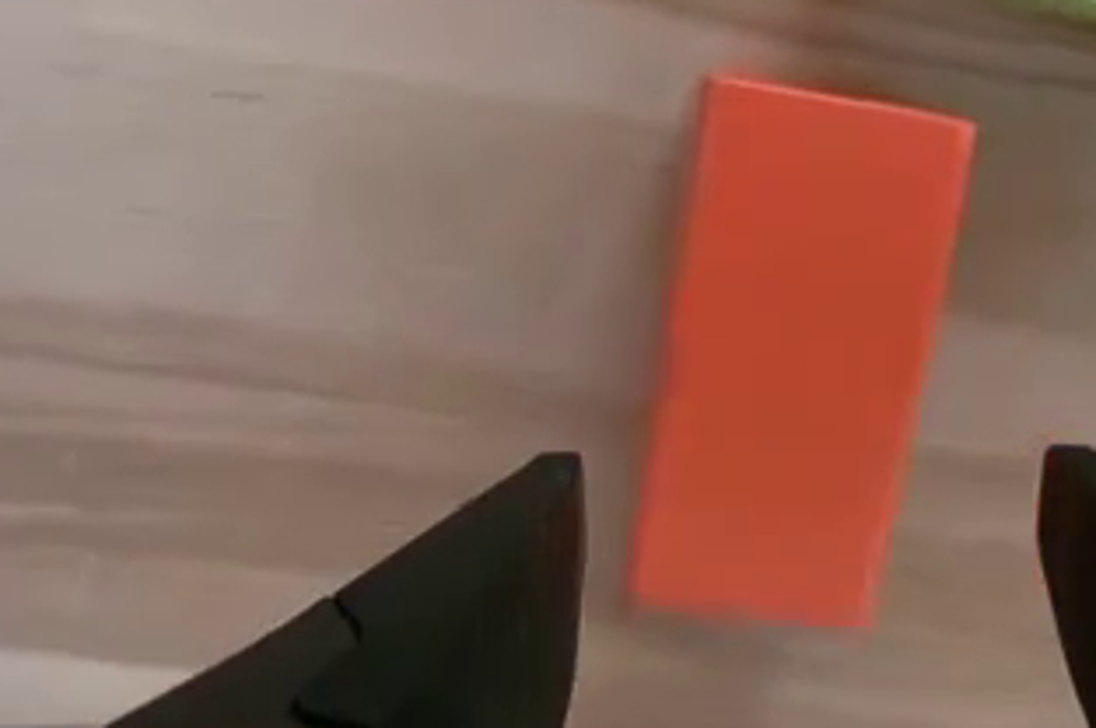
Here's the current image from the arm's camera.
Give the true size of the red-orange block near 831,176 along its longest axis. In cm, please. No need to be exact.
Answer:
Estimated 6 cm.
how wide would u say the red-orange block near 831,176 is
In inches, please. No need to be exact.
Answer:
Something like 1 in.
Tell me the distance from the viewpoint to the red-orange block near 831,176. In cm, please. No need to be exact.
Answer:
That's 12 cm.
